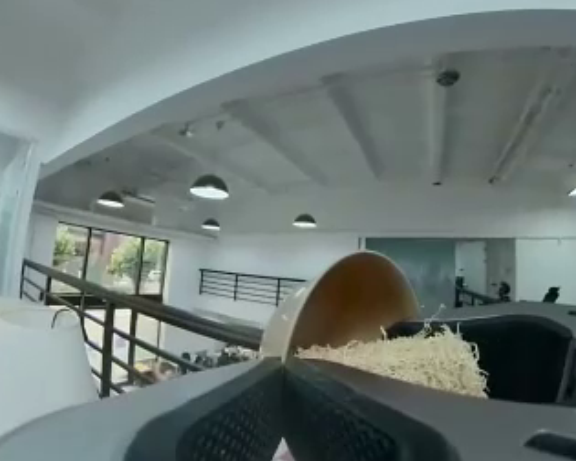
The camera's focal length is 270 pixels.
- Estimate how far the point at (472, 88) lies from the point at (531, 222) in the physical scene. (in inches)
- Roughly 176 inches.
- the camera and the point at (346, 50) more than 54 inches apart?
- No.
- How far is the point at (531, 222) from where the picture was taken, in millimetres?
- Roughly 5487 millimetres from the viewpoint.
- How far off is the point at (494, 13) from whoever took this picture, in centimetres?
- Maybe 70 centimetres.
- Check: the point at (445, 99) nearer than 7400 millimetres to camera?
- Yes.
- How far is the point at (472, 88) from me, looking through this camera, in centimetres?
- 311 centimetres, roughly.
